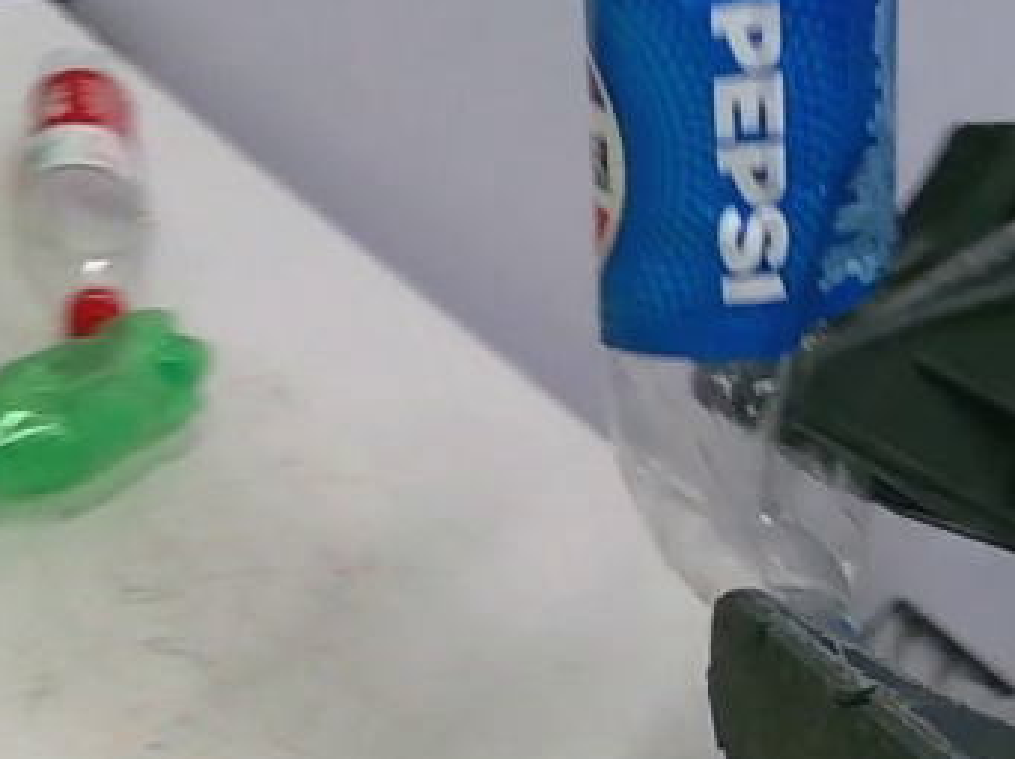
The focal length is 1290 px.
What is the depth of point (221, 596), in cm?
58.2
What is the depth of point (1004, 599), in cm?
78.2
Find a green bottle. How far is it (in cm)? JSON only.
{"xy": [90, 400], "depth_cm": 57.5}
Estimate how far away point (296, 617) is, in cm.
59.3
